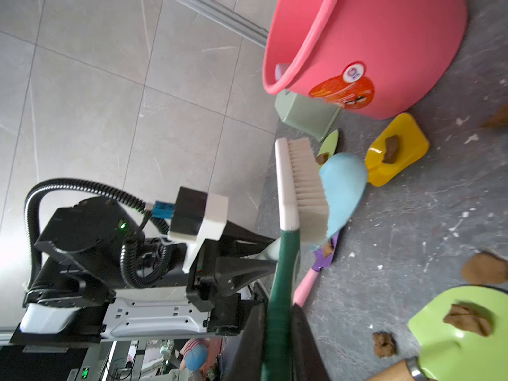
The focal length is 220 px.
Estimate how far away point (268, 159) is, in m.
0.822
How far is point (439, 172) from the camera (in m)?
0.242
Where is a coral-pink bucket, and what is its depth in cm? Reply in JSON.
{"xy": [401, 49], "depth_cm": 22.5}
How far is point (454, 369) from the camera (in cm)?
19.3
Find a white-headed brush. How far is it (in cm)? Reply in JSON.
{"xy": [309, 187], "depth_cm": 12.3}
